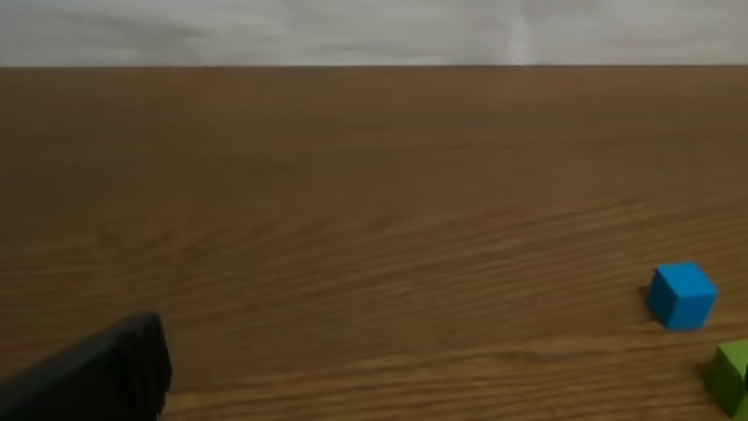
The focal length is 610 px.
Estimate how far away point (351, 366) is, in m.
0.31
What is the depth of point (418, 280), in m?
0.37
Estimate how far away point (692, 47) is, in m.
0.74
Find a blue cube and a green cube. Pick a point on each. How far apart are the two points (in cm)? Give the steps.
Blue cube: pixel (681, 295), depth: about 34.8 cm
Green cube: pixel (728, 369), depth: about 31.1 cm
Offset in the image plane: about 3.0 cm
Depth offset = 34.8 - 31.1 = 3.7 cm
Straight-line distance = sqrt(offset in the image plane^2 + depth offset^2) = sqrt(3.0^2 + 3.7^2) = 4.8 cm
